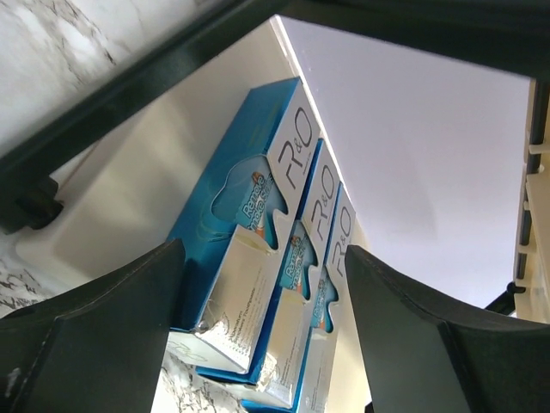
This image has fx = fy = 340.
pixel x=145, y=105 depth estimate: 4.8 inches
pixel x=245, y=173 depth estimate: 7.3 inches
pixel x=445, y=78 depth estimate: 14.0 inches
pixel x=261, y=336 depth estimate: 7.0 inches
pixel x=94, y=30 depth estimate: 6.8 inches
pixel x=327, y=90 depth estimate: 15.9 inches
